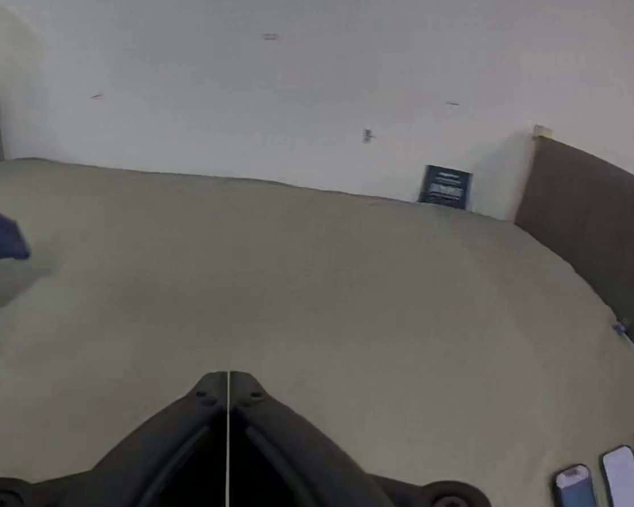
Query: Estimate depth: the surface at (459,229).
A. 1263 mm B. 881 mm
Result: B.
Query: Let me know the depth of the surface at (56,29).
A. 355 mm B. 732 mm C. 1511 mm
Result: B.
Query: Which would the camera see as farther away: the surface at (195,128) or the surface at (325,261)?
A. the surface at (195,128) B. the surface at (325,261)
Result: A.
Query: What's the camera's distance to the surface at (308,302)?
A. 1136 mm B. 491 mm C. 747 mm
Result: B.
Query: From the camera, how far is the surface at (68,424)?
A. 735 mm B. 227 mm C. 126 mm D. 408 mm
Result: B.
